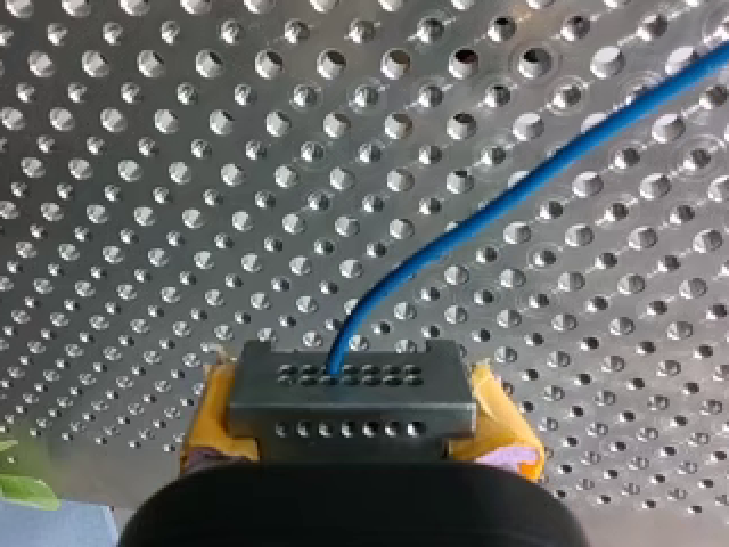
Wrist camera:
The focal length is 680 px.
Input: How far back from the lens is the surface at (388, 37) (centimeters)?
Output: I'd estimate 20.6 cm.
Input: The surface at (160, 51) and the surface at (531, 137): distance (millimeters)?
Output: Roughly 121 mm.
